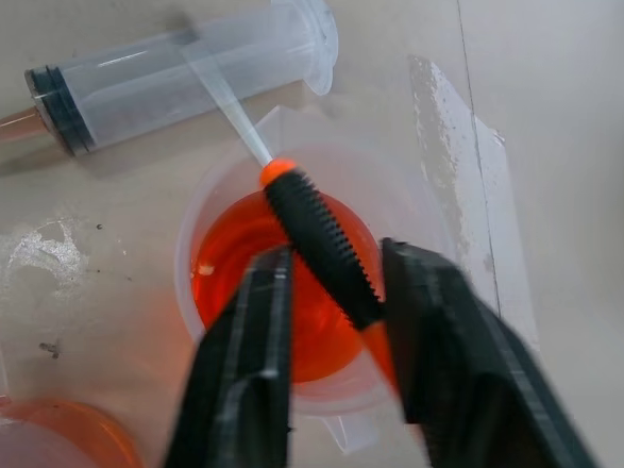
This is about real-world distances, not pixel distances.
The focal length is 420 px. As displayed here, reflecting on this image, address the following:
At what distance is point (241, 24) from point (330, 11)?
0.174ft

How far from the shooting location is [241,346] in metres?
0.065

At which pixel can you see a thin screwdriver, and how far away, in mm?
[323, 243], 105 mm

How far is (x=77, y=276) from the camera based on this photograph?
0.534 feet

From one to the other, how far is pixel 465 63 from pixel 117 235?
21.0 centimetres

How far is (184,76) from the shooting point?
17.8cm

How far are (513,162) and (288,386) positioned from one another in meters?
0.214

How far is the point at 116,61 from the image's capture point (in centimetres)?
16.8

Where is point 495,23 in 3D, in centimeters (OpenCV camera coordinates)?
(11.3, -12.9, 26.0)

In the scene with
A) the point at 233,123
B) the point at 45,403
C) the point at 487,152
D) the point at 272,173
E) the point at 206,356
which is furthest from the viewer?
the point at 487,152

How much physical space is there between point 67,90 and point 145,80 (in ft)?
0.097

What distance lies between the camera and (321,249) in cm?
10.5

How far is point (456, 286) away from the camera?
7.5cm

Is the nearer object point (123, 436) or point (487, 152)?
point (123, 436)

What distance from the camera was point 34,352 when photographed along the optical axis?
0.152 m

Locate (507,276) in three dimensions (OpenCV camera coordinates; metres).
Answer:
(0.099, 0.021, 0.215)

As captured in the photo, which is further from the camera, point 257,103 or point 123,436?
point 257,103

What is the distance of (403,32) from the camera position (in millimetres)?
237
